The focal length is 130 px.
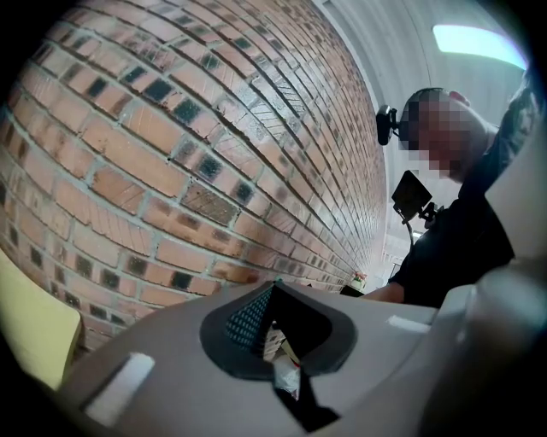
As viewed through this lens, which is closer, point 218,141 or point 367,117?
point 218,141

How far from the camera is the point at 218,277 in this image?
0.290 meters

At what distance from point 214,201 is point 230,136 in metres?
0.138

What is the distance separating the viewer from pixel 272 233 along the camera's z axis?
0.363 m

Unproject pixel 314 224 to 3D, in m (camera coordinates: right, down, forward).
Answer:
(0.156, 0.024, 0.482)

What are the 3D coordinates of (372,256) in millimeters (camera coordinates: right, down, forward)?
(1854, 730, 2024)

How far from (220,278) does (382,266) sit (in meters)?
6.182

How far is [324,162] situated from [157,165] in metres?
0.486

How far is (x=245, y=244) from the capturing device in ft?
1.047

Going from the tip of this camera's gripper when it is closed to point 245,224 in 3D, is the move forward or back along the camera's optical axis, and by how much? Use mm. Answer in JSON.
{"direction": "forward", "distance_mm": 196}

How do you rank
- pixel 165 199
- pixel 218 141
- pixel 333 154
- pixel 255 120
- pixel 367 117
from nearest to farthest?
pixel 165 199, pixel 218 141, pixel 255 120, pixel 333 154, pixel 367 117

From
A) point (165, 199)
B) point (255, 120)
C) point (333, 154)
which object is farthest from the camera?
point (333, 154)

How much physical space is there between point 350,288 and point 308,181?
123.8 centimetres

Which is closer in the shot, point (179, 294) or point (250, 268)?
point (179, 294)

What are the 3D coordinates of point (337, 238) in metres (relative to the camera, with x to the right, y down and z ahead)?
(0.349, 0.114, 0.661)

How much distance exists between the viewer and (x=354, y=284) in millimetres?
1203

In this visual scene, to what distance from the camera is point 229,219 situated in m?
0.278

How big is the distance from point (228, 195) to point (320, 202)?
0.351 meters

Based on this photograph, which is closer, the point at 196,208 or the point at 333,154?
the point at 196,208

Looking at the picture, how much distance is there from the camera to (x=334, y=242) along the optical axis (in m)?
0.649

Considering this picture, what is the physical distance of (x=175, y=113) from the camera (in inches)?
6.31

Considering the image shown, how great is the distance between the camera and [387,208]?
2.074 m

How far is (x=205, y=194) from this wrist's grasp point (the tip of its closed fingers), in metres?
0.214

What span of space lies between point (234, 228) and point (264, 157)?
18.3cm

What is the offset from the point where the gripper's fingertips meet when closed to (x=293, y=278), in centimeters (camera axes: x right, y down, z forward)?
(7.3, 19.4, 37.9)

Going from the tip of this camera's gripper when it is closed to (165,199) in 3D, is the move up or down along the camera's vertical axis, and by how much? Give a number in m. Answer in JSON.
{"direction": "up", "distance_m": 0.087}

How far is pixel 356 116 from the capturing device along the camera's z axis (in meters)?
0.555
